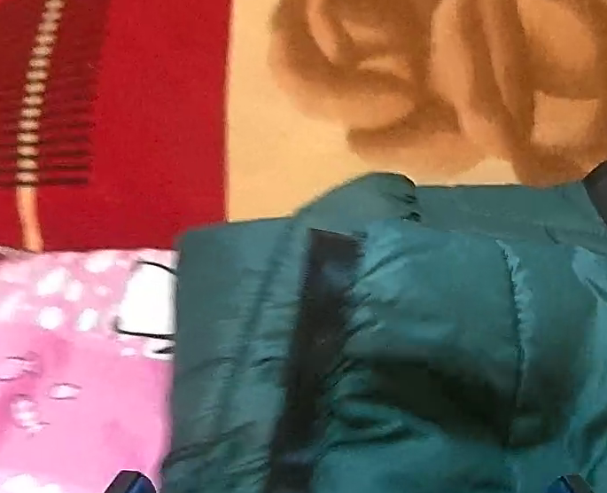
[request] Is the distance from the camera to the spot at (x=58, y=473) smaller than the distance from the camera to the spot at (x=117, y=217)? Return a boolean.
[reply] True
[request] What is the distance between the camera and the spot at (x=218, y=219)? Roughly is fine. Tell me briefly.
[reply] I'd estimate 27 centimeters.
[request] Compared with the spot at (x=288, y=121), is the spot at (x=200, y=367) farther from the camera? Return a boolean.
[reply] False
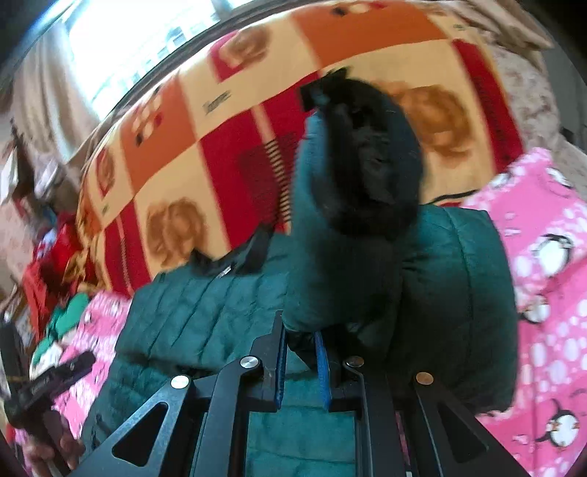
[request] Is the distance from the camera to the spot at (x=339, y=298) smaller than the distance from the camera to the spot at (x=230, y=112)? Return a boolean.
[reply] True
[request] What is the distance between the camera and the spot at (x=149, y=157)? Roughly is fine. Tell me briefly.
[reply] I'd estimate 39 centimeters.
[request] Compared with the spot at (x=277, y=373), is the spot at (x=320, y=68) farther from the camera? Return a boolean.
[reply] True
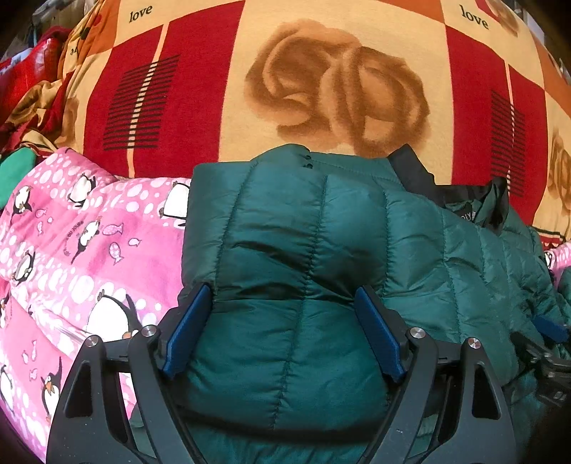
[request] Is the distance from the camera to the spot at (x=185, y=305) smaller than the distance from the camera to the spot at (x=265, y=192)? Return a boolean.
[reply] True
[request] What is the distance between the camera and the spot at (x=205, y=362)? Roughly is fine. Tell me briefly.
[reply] I'd estimate 8 centimeters.
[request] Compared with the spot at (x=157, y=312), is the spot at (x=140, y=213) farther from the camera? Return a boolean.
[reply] True
